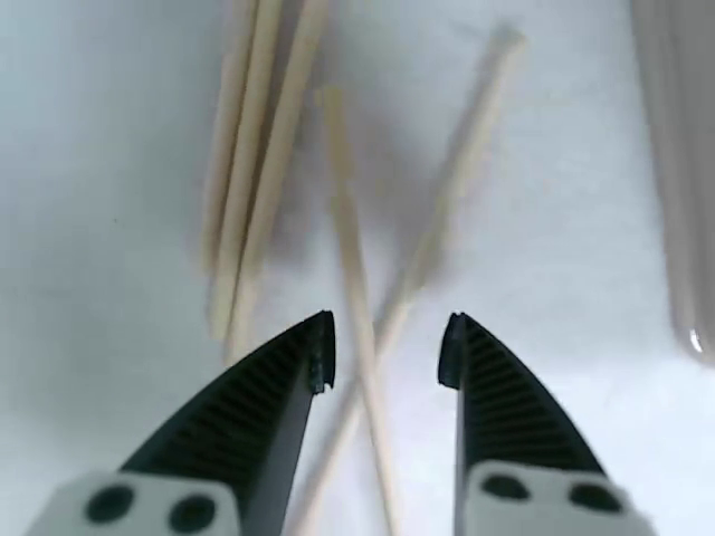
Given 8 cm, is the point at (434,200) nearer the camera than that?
No
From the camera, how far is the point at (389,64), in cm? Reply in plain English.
The camera is 11.8 cm from the point at (389,64).
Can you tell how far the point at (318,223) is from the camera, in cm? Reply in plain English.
It's 12.8 cm away.
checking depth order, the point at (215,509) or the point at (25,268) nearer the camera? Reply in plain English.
The point at (215,509), by the look of it.
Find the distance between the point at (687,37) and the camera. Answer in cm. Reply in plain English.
That's 10.2 cm.
